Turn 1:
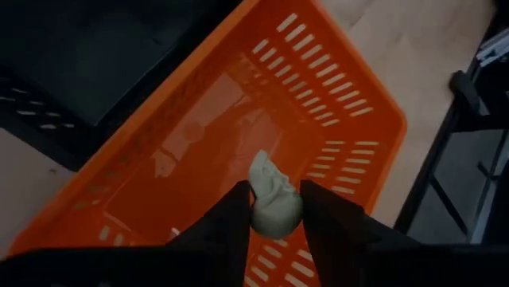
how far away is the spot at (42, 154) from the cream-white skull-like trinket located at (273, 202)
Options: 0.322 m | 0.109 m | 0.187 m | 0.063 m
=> 0.109 m
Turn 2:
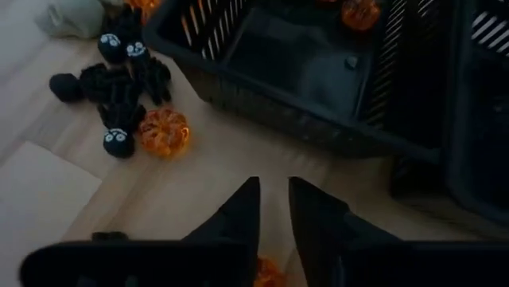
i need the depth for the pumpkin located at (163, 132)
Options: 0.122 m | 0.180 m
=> 0.122 m
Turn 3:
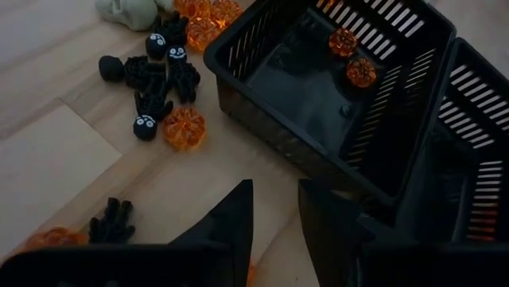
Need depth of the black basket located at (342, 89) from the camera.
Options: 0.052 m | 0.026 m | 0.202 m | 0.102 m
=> 0.202 m
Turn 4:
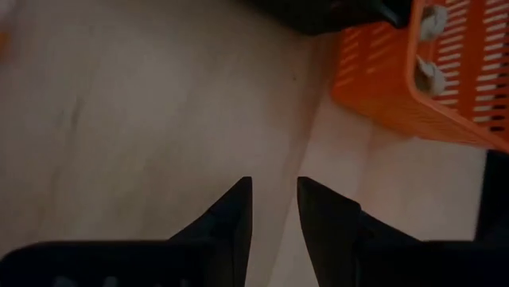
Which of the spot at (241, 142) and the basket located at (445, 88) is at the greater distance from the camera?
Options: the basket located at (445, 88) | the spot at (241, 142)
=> the basket located at (445, 88)
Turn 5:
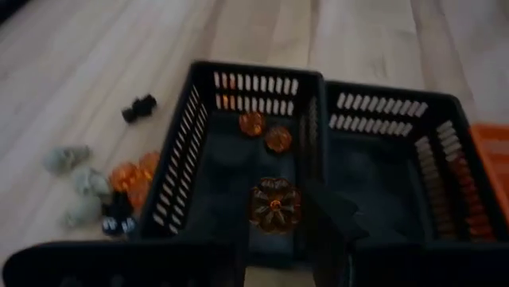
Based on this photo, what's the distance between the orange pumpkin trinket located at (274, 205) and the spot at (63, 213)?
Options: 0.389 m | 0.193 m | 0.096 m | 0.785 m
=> 0.193 m
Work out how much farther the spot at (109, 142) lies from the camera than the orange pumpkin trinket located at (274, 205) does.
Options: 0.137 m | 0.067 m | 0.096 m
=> 0.137 m
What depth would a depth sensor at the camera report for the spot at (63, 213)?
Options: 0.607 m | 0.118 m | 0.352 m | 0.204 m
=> 0.204 m
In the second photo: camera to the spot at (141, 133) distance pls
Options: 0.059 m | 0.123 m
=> 0.123 m
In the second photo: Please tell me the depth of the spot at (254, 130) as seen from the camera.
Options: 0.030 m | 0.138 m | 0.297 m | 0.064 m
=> 0.138 m
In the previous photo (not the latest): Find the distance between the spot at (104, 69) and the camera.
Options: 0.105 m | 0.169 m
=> 0.105 m
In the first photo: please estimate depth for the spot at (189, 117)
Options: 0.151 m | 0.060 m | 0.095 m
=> 0.151 m
